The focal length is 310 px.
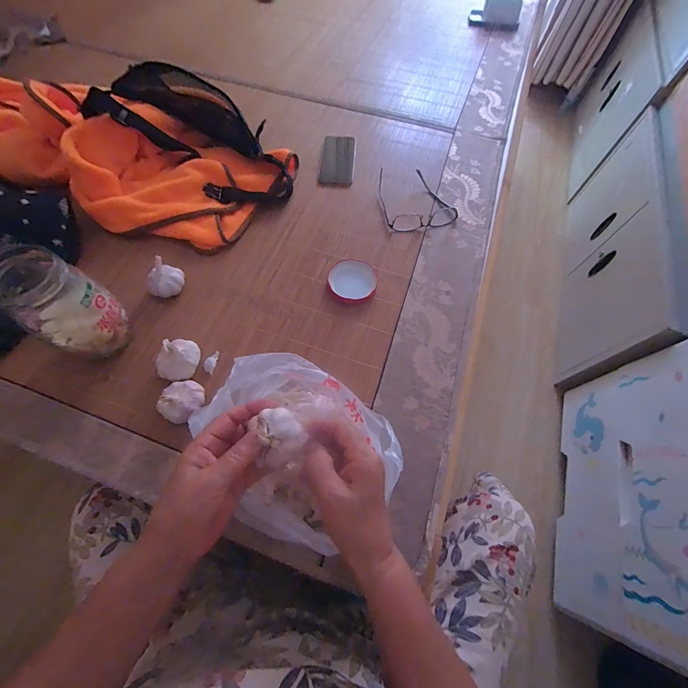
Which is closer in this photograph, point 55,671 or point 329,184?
point 55,671

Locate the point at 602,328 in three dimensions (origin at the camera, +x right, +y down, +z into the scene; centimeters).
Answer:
(71.1, -4.3, 86.7)

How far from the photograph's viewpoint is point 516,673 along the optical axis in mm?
728

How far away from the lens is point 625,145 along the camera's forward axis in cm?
109.5

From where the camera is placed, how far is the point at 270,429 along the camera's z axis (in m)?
0.291

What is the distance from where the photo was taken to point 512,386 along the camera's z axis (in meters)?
0.946

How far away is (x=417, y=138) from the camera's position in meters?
0.745

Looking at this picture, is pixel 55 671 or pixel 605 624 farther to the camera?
pixel 605 624

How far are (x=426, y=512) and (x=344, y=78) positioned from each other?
1.059 m

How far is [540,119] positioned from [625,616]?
2086 mm

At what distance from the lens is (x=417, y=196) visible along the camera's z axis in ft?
2.114

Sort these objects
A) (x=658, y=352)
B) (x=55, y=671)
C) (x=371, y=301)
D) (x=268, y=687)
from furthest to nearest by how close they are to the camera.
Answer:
(x=658, y=352), (x=371, y=301), (x=268, y=687), (x=55, y=671)

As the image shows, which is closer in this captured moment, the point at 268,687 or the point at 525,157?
the point at 268,687

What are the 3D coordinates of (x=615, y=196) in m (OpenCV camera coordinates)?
(0.906, -0.493, 1.048)

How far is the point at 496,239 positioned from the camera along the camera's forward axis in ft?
4.413

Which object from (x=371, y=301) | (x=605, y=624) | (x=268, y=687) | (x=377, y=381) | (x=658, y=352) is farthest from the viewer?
(x=658, y=352)

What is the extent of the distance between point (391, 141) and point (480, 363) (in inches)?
27.50

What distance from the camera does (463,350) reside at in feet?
1.589

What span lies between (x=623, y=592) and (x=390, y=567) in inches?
25.00

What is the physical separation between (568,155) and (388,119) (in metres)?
1.282

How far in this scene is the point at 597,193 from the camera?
115.4 centimetres

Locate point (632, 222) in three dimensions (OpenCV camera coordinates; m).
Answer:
(0.833, -0.349, 0.907)

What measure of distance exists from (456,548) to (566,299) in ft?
3.279
